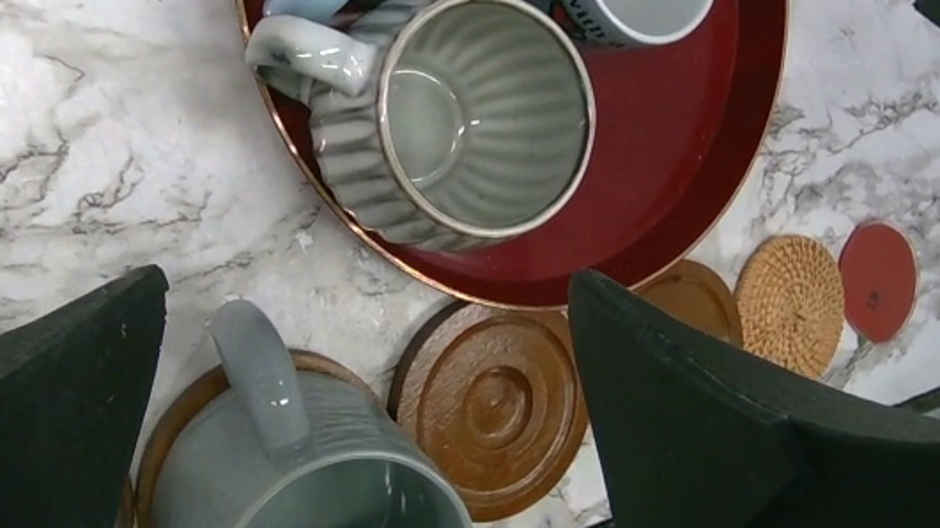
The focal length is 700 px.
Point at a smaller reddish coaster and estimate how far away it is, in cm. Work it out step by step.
Pixel: (877, 259)
Edges: (873, 222), (887, 341)
Apparent size = sqrt((887 - 873)^2 + (341 - 222)^2) = 120 px
Physical size: about 8.5 cm
Depth = focal length * physical size / apparent size = 700 * 8.5 / 120 = 49.6 cm
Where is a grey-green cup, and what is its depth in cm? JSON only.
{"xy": [298, 505], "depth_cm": 28.1}
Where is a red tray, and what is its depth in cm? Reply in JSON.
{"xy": [684, 107], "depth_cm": 38.1}
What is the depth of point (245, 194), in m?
0.285
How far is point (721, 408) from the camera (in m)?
0.079
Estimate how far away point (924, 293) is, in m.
0.489
